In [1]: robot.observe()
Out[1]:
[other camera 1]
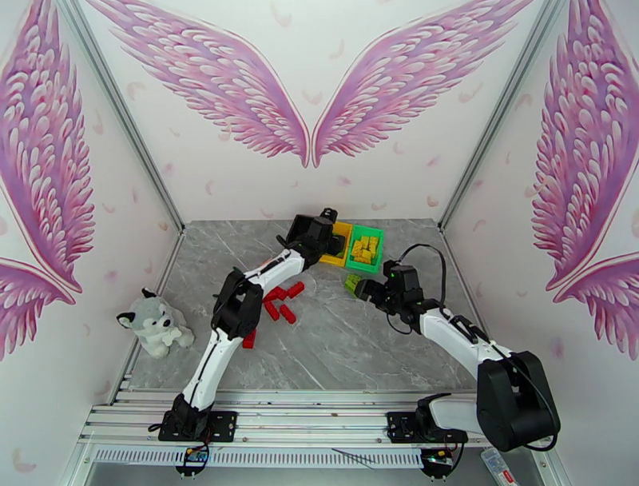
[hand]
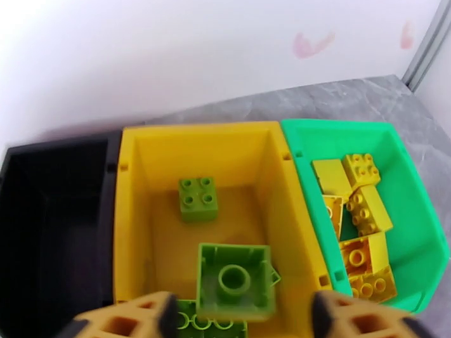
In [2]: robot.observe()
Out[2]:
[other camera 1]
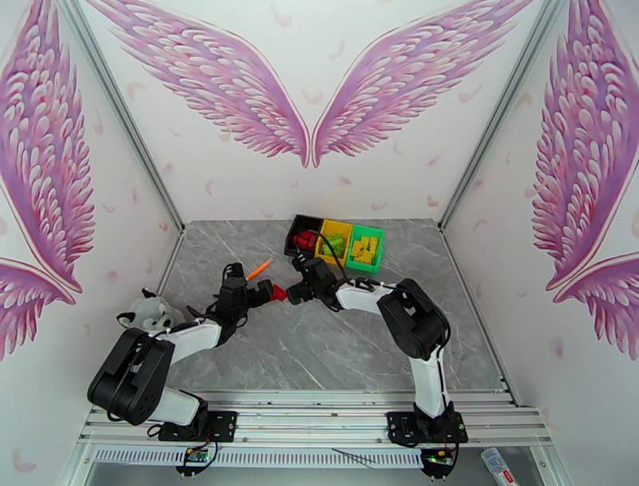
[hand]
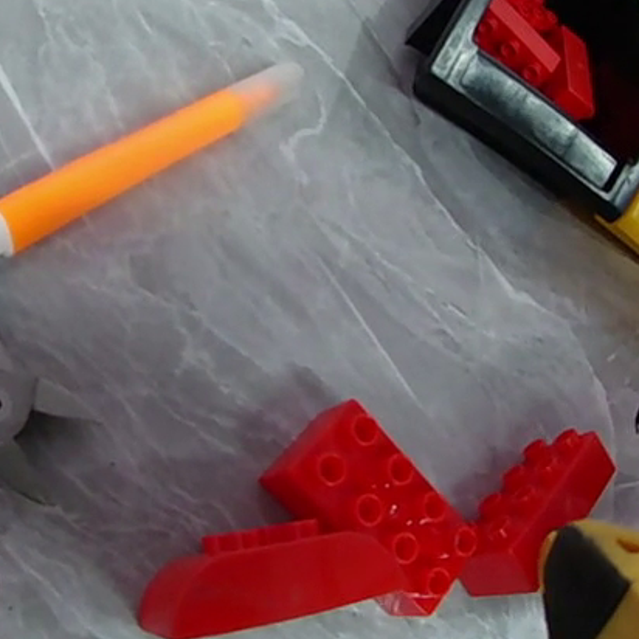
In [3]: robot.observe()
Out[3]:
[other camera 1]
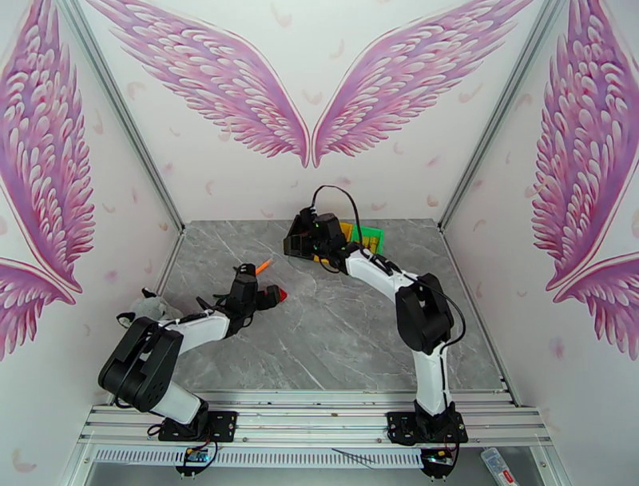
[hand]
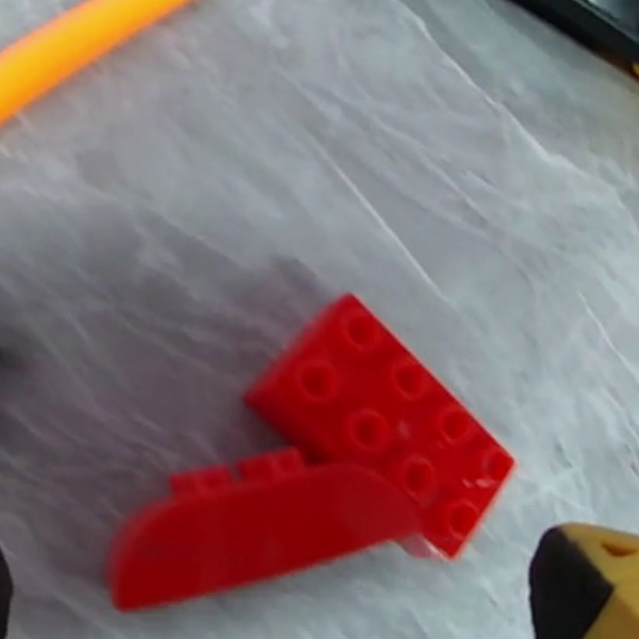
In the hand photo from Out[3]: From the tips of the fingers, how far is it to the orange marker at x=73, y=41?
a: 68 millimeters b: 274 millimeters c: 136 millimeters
c
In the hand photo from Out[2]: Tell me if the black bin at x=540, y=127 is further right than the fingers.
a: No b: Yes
b
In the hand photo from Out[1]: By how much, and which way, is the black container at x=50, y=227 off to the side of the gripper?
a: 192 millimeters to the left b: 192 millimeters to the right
a
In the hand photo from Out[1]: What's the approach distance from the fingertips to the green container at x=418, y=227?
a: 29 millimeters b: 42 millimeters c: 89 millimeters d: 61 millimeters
c
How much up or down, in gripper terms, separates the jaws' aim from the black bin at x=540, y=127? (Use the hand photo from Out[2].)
10 millimeters up.
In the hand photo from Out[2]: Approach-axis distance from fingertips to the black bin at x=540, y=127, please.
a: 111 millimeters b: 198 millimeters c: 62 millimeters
b
